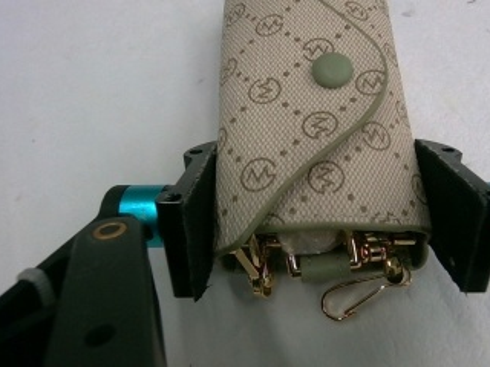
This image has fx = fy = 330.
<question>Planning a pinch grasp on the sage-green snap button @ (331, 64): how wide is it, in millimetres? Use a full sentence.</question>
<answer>The estimated width of the sage-green snap button @ (331, 64) is 10 millimetres.</answer>
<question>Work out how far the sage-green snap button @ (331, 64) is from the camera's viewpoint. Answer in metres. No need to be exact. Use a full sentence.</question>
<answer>The sage-green snap button @ (331, 64) lies at roughly 0.09 metres from the camera.</answer>
